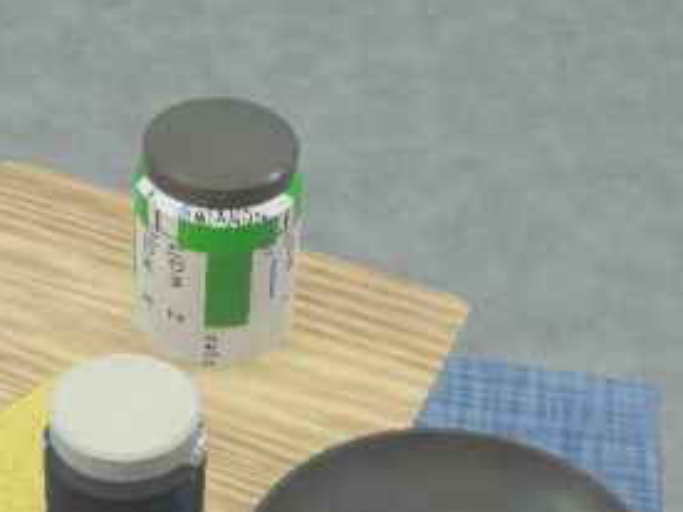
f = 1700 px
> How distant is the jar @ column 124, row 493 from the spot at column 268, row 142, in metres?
0.21 m
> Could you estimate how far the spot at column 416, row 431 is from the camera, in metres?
0.75 m or so.
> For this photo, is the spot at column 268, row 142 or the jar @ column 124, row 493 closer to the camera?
Should be the jar @ column 124, row 493.
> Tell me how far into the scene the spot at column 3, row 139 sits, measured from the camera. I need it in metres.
Depth: 2.17 m.
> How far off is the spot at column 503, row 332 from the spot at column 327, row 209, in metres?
I get 0.30 m.
